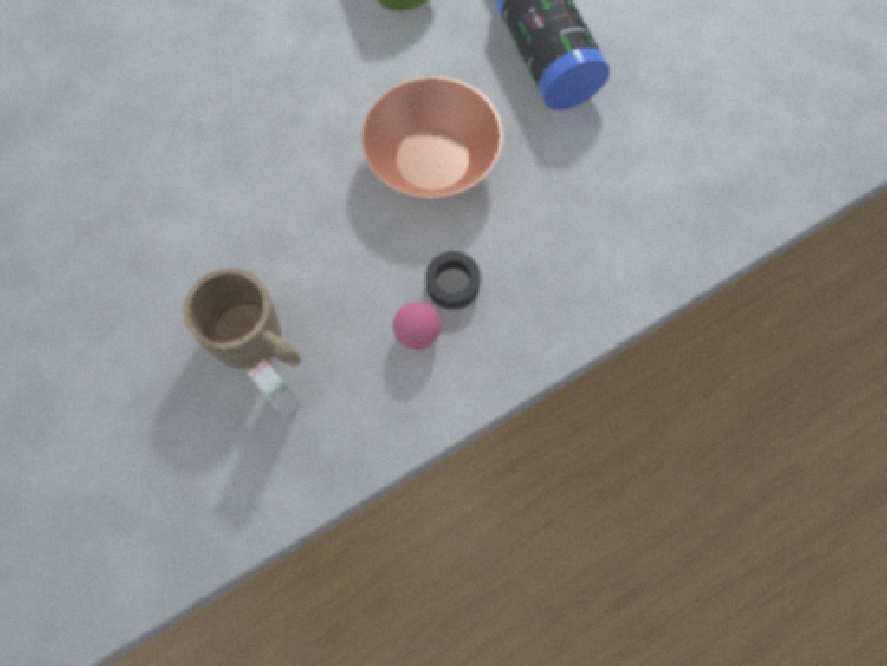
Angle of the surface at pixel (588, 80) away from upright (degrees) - 0°
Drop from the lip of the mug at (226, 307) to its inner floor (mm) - 62 mm
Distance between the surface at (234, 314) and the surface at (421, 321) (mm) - 178 mm
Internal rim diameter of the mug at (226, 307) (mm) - 62 mm
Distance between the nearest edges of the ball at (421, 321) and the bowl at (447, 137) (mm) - 97 mm
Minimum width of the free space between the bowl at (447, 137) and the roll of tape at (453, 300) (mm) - 50 mm
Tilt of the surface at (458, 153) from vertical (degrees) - 89°
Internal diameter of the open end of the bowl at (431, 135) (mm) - 128 mm
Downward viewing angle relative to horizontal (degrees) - 69°
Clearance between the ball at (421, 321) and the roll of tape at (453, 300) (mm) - 12 mm
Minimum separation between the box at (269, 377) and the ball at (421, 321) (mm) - 101 mm
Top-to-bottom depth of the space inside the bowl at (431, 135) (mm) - 39 mm
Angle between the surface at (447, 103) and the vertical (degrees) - 38°
